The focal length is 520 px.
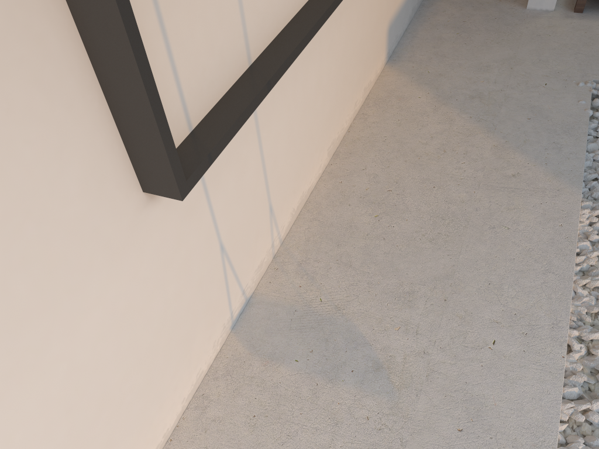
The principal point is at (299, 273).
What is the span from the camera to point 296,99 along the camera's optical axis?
6.14ft

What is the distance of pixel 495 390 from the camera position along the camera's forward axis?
160cm

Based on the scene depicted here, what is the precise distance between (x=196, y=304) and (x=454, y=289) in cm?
93

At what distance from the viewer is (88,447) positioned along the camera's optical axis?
1219mm

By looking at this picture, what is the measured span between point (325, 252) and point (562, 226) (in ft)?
3.07

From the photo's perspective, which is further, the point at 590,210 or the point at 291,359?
the point at 590,210

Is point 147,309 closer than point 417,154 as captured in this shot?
Yes

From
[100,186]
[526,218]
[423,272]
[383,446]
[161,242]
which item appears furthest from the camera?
[526,218]

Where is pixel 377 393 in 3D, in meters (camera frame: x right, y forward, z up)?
(0.25, 1.63, -0.38)

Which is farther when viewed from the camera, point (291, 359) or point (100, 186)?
point (291, 359)

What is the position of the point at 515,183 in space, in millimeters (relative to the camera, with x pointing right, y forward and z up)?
(925, 2210, 383)

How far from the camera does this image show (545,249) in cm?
196

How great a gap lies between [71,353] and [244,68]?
2.87ft

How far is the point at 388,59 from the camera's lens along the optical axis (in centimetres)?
299

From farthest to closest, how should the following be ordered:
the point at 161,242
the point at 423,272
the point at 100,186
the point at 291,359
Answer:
1. the point at 423,272
2. the point at 291,359
3. the point at 161,242
4. the point at 100,186

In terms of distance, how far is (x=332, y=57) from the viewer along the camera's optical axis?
6.94 ft

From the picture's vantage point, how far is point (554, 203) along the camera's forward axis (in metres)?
2.11

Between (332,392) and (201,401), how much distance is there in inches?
16.6

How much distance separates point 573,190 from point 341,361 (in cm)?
127

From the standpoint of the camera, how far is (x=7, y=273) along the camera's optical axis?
2.91 ft

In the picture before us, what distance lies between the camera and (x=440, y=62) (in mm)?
2917

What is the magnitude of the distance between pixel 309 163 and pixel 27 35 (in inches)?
56.3

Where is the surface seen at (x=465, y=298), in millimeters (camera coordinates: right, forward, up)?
(590, 1838, -90)
